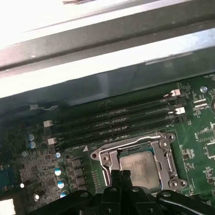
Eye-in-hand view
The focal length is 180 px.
Checking: how far is the thin metal lever rod at [124, 145] from my camera right now? Answer in a sentence. As far as I can tell, the thin metal lever rod at [124, 145] is 20.8 cm from the camera.
Checking: how far is the point at [105, 116] from my camera right now? Answer in a sentence. As far as I can tell, the point at [105, 116] is 21.2 cm from the camera.
Checking: how far is the point at [25, 120] from my camera right now? Answer in a sentence. As far as I can tell, the point at [25, 120] is 21.4 cm from the camera.
Checking: how far is the point at [55, 116] from my camera right now? Answer in a sentence. As far as I can tell, the point at [55, 116] is 21.4 cm from the camera.
